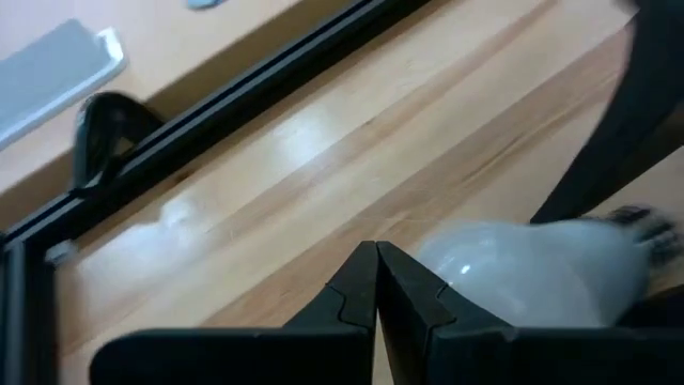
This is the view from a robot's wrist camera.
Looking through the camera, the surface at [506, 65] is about 7 inches away.
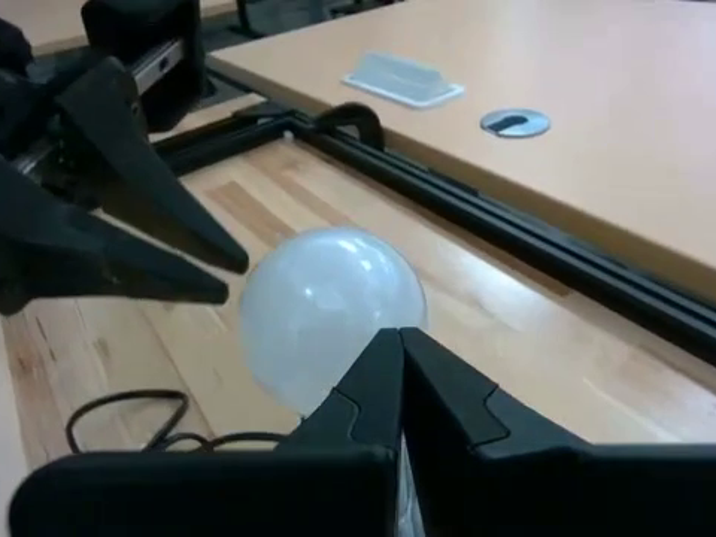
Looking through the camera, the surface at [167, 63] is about 8 inches away.
